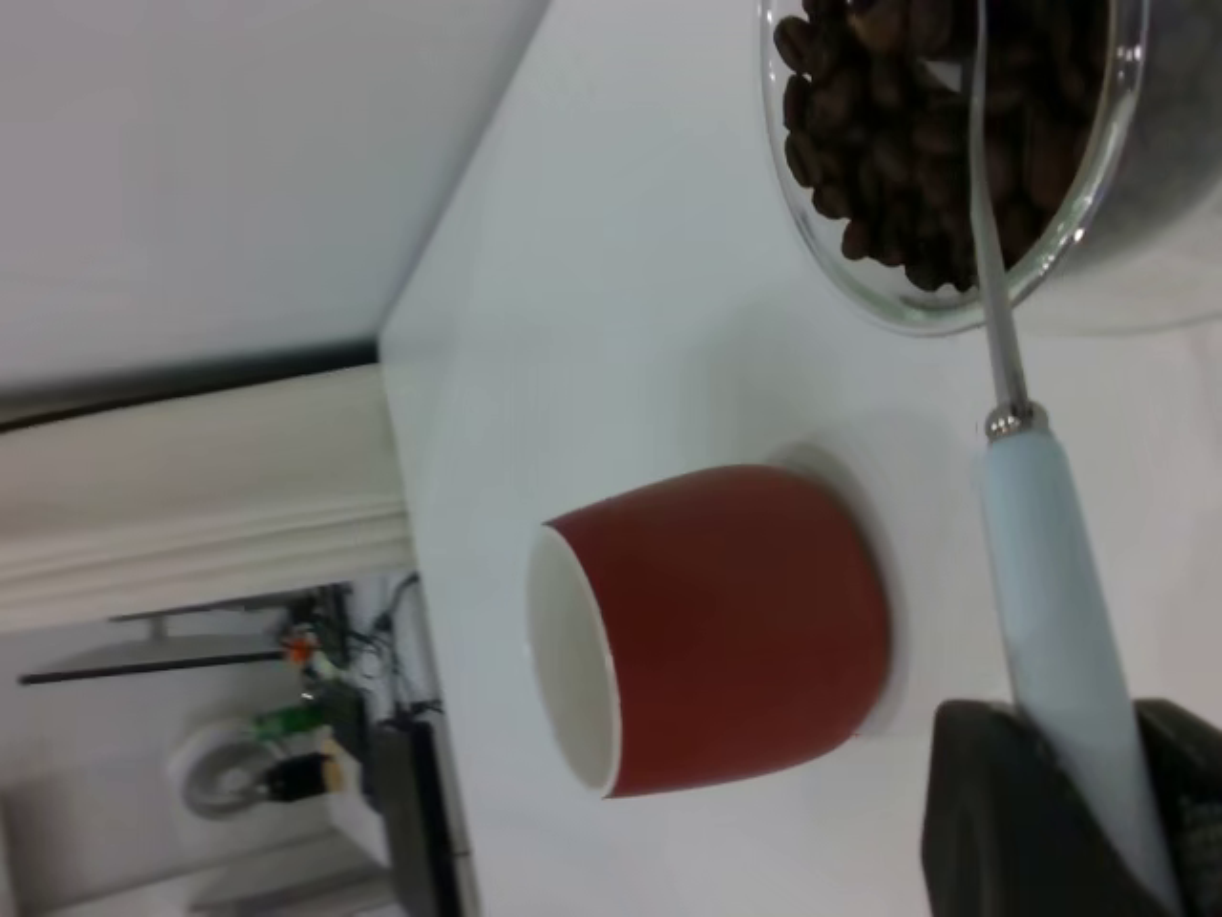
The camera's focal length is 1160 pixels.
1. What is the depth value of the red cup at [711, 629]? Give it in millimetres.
309 mm
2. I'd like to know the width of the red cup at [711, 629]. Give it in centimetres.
11.1 cm
